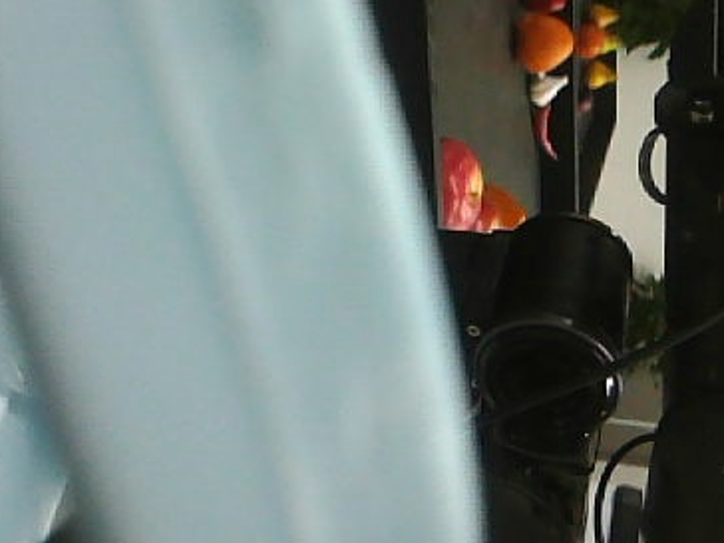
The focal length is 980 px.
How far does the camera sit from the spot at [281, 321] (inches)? 2.5 inches
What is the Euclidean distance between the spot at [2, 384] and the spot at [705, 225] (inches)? 9.8 inches
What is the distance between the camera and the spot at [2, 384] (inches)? 8.7 inches
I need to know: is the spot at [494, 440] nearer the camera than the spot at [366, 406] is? No
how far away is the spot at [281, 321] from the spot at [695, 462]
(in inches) 14.0 inches
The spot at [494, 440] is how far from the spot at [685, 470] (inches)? 2.9 inches
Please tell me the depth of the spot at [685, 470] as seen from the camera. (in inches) 15.3 inches
